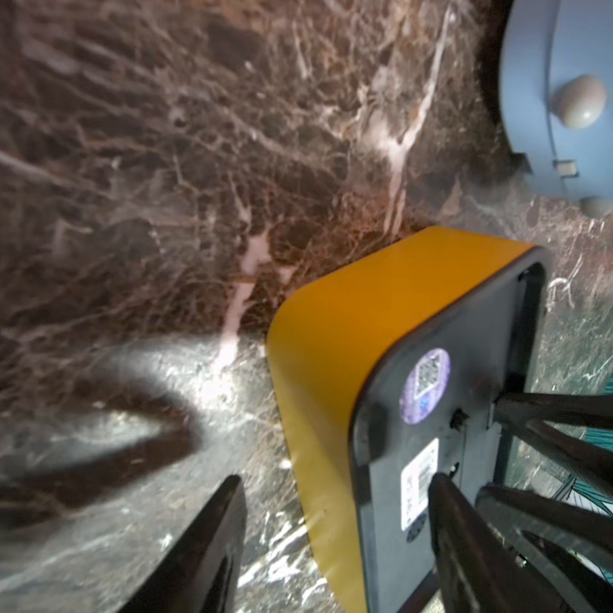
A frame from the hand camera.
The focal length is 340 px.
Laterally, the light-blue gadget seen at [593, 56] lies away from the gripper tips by 7.5 cm to the right.
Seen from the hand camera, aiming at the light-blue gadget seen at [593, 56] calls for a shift up.
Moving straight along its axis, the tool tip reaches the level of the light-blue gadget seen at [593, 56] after 5.6 cm.
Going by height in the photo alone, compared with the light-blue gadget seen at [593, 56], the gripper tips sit lower.
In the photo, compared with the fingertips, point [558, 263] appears higher.
